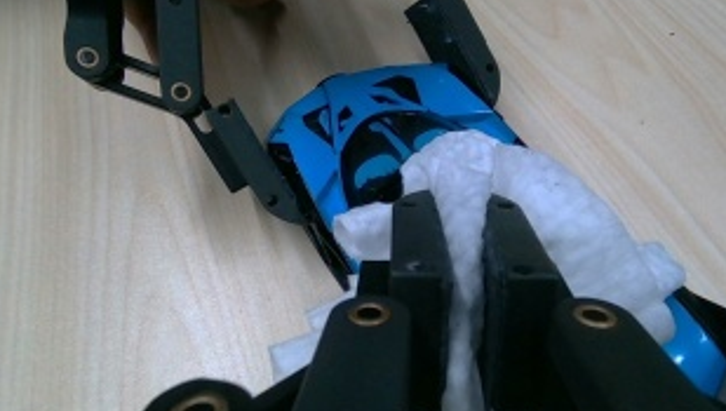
Which is the more faraway one, the spot at pixel (579, 353) or the white wipe at pixel (543, 205)?
A. the spot at pixel (579, 353)
B. the white wipe at pixel (543, 205)
B.
I'd like the distance from the camera to the spot at pixel (214, 95).
A. 19.9cm
B. 10.5cm
A.
Give me the range from the camera to the spot at pixel (327, 212).
A. 27.1cm
B. 14.0cm
B.
Please compute the straight-line distance between the spot at pixel (327, 212) and the spot at pixel (654, 254).
A. 8.0cm
B. 4.0cm
A.
how far the spot at pixel (38, 367) from the white wipe at pixel (543, 205)
A. 13.8cm
B. 25.6cm
A.
Is the spot at pixel (8, 97) at less than 30cm from the camera?
A. Yes
B. No
A.
Which object lies further away from the lens, the spot at pixel (654, 254) or the spot at pixel (38, 367)?
A. the spot at pixel (38, 367)
B. the spot at pixel (654, 254)
A.
If I'm looking through this camera, how far away is the spot at pixel (1, 219)?
A. 17.4cm
B. 9.8cm
C. 5.5cm
D. 3.1cm
A.
